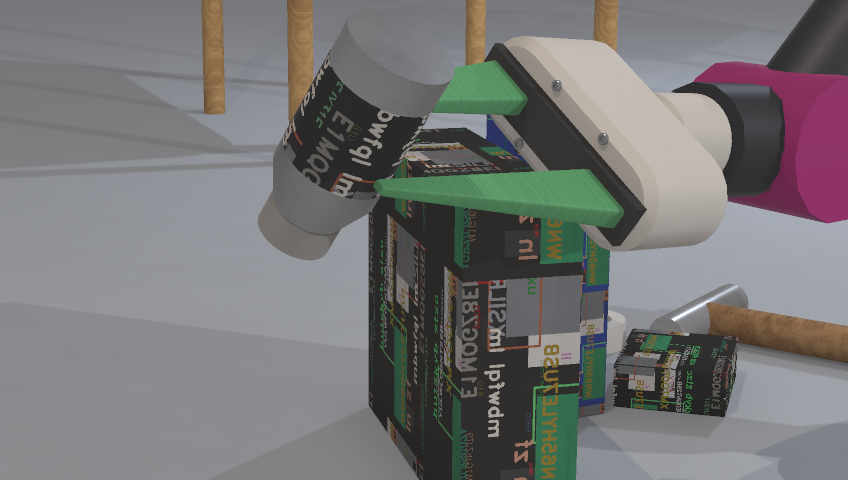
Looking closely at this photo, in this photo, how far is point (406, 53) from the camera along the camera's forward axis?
1.839ft

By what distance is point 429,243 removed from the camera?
820 mm

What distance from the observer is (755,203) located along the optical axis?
2.571ft

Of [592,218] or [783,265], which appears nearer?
[592,218]

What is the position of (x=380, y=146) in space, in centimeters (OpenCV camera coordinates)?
(-1.5, -3.3, 56.4)

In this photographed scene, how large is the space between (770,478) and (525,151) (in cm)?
29.5

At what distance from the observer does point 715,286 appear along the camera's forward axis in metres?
1.271

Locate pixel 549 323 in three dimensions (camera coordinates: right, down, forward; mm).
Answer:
(62, 41, 780)

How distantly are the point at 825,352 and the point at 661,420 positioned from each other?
0.170 meters

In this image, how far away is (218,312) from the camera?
118.9 centimetres

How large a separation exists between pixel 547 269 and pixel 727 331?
375 millimetres

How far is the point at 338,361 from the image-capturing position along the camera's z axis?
3.529 ft

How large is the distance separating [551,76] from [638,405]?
14.35 inches

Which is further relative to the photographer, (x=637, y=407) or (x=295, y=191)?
(x=637, y=407)

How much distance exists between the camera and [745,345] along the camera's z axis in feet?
3.664

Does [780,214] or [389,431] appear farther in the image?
[780,214]

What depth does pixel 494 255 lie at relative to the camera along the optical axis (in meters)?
0.764
